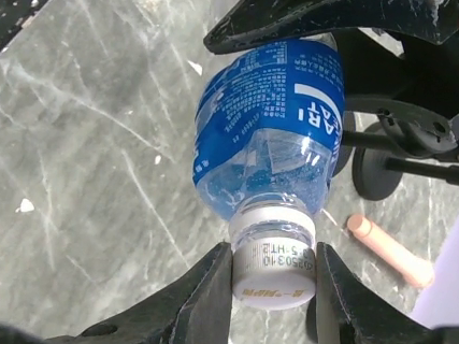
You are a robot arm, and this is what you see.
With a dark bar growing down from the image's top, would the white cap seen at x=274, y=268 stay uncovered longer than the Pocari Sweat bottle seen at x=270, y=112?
Yes.
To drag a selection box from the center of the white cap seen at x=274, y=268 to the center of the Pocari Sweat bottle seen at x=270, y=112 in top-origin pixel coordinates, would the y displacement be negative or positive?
Negative.
